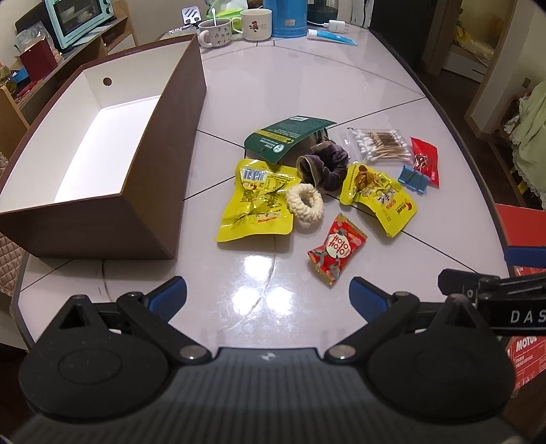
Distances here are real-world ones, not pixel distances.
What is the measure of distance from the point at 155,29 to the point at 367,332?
1.568m

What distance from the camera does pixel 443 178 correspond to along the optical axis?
0.317 m

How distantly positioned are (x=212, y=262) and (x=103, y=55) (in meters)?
1.222

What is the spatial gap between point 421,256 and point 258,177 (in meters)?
0.217

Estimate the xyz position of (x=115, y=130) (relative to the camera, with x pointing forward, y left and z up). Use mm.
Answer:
(374, 272, 155)

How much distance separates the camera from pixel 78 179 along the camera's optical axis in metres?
0.321

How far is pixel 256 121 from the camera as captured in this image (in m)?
0.372

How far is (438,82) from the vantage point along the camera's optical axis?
6.305 feet

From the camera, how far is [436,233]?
0.894 ft

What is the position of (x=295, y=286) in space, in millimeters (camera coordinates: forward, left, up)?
(246, -27, -68)

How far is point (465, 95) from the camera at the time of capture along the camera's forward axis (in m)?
1.857

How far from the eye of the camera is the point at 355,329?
0.221 m

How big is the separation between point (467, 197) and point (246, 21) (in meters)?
0.621

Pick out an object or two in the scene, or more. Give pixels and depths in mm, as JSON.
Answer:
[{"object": "green card packet", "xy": [286, 136], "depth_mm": 308}, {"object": "blue binder clip", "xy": [413, 179], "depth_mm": 297}, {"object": "red sachet", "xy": [426, 152], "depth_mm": 316}, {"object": "glossy white table", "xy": [307, 89], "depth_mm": 422}, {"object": "brown container", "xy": [160, 164], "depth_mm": 219}, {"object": "dark purple scrunchie", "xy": [327, 167], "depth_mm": 289}]

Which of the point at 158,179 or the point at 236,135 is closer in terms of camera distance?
the point at 158,179

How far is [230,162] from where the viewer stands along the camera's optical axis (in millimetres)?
328

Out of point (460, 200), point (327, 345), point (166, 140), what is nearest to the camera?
point (327, 345)

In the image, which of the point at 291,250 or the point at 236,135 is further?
the point at 236,135
